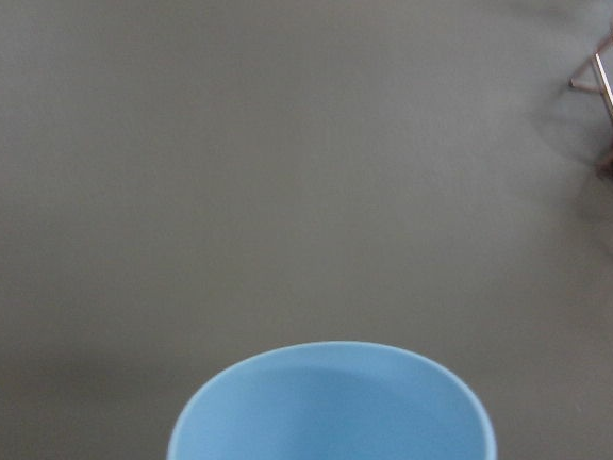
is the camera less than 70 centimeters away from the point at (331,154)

Yes.

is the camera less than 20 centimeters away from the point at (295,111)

No.

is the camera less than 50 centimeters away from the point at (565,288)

Yes.

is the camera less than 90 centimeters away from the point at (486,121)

Yes.

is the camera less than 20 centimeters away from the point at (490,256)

No.

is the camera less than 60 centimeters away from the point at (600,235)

Yes.

